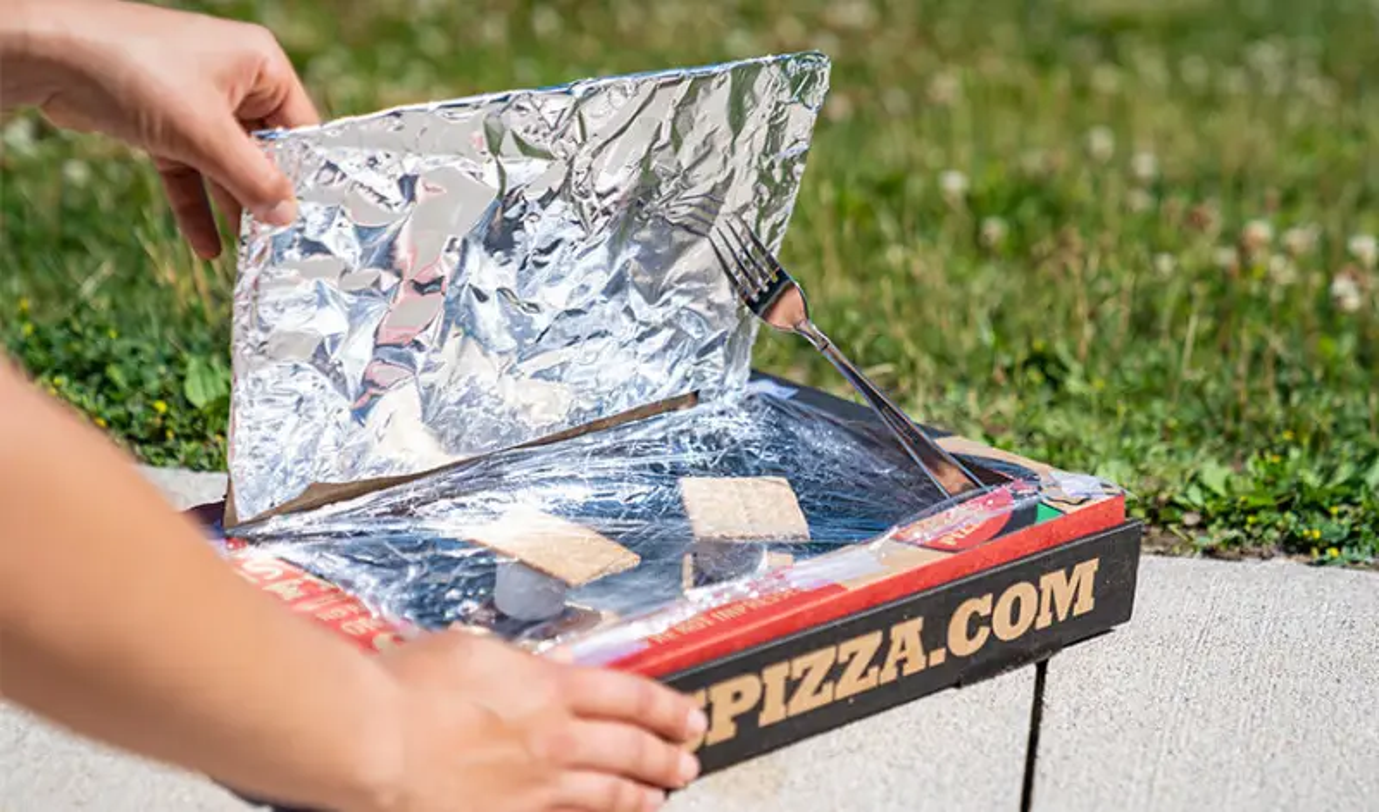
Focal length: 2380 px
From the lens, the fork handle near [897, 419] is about 44.4 inches away.
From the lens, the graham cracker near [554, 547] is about 41.7 inches away.
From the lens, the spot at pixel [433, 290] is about 42.5 inches away.
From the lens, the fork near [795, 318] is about 45.9 inches away.
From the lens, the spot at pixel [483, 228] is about 42.2 inches away.
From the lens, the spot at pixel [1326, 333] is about 60.0 inches away.
